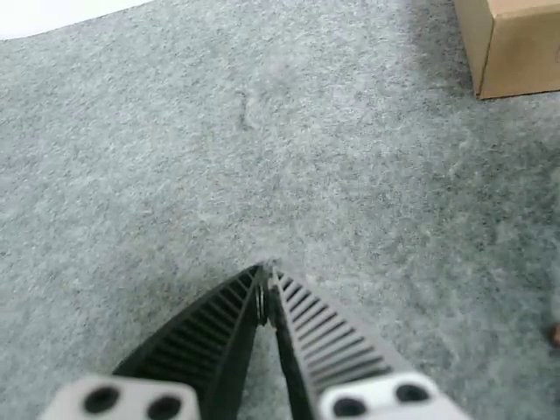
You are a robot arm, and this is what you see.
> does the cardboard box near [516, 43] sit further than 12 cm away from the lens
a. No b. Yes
b
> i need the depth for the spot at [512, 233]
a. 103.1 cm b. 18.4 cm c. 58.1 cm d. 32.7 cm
b
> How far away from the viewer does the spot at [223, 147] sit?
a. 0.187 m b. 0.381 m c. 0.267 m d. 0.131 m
c
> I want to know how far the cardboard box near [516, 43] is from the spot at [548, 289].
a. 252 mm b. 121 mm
b
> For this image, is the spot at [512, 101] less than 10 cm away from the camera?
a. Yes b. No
b
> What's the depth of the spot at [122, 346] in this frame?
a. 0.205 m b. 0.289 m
a
